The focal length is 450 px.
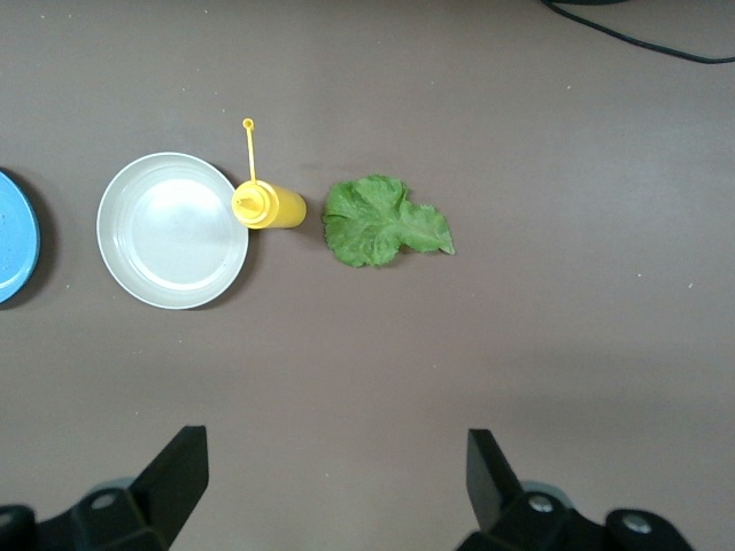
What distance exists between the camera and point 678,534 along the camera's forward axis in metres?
0.092

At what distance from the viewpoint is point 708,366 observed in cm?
56.5

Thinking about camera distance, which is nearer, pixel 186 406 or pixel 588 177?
pixel 588 177

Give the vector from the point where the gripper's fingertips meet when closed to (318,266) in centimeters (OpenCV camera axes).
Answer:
(-5.7, -7.4, 41.8)

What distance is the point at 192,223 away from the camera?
579 mm

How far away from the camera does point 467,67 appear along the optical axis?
0.547 metres

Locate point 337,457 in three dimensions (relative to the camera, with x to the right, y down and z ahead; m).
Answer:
(-0.046, 0.246, 0.606)

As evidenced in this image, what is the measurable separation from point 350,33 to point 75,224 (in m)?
0.442

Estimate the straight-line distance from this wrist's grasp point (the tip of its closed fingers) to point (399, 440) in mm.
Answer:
465

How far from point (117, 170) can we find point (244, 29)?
0.247m

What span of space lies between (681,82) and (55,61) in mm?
790

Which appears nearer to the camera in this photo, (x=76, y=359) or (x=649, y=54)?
(x=649, y=54)

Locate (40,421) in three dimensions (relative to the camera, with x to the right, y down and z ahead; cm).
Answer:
(-46.9, 20.6, 62.6)

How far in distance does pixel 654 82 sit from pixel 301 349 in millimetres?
554

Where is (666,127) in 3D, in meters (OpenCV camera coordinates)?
(0.363, -0.184, 0.540)

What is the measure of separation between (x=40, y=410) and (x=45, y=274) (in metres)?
0.194

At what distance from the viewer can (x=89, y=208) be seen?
59.1 cm

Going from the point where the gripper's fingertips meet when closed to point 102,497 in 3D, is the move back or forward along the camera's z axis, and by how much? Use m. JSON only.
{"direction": "back", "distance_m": 0.056}

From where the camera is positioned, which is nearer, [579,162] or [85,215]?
[579,162]

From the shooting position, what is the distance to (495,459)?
0.410ft

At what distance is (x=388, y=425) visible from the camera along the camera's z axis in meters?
0.597

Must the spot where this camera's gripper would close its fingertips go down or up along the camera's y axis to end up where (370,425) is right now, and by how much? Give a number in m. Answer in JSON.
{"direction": "down", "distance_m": 0.140}

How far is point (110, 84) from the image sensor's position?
0.573 meters

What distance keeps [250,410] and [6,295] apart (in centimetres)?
36.0

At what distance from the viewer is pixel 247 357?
0.599 metres
